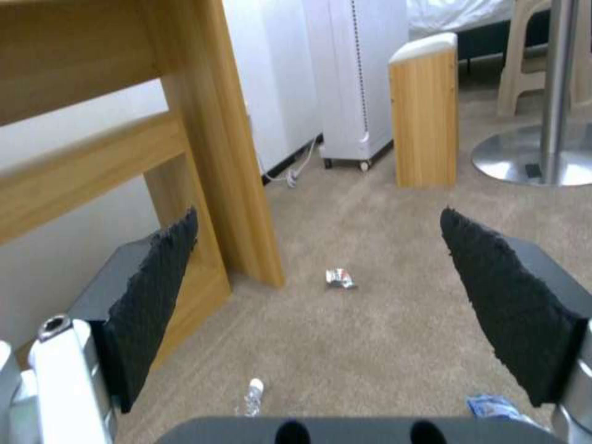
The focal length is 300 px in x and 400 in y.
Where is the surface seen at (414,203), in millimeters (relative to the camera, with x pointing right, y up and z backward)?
(435, 34, -1113)

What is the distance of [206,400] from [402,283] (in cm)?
53.6

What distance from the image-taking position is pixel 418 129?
1.130 meters

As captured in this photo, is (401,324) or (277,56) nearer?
(401,324)

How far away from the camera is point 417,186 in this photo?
120.3 cm

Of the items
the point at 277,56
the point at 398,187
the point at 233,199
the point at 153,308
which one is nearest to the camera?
the point at 153,308

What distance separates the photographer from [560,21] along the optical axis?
3.131ft

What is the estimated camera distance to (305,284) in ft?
3.011

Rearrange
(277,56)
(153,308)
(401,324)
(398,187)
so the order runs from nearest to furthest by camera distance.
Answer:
(153,308), (401,324), (398,187), (277,56)

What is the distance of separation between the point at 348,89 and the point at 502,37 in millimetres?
1334

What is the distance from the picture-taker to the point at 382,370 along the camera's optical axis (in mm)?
621

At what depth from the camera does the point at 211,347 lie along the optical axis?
2.672ft

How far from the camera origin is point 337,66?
1356 millimetres

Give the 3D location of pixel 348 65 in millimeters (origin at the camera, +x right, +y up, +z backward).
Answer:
(229, 492, -1319)

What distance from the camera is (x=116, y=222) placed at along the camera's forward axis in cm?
115.4

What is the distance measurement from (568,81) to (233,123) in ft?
3.647

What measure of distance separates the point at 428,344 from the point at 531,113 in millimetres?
1340

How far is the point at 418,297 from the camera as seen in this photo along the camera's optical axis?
0.749m

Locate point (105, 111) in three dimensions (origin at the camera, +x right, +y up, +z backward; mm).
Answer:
(-711, 288, -1122)

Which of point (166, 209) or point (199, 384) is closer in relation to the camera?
point (199, 384)

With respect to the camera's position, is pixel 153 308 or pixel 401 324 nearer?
pixel 153 308

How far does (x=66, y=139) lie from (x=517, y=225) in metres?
1.458

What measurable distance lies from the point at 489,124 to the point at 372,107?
24.34 inches
